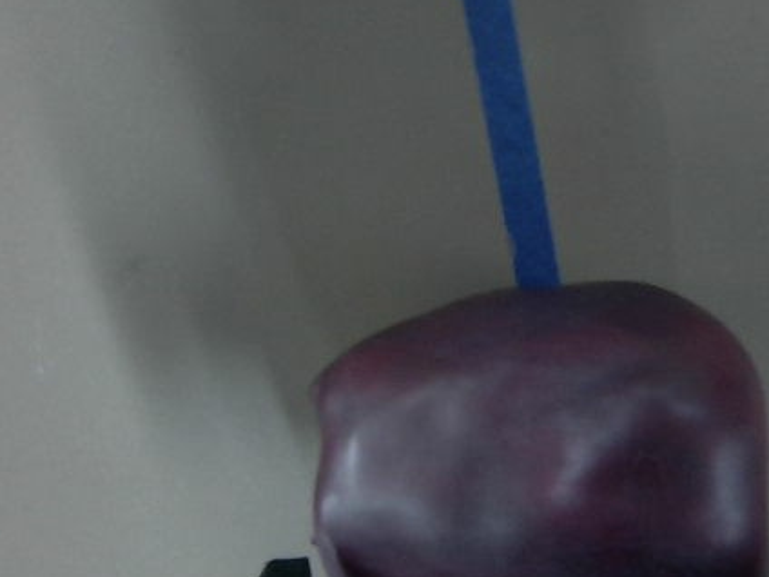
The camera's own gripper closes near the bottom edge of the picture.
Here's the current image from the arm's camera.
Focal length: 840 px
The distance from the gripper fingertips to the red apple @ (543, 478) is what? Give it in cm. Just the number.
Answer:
3.5
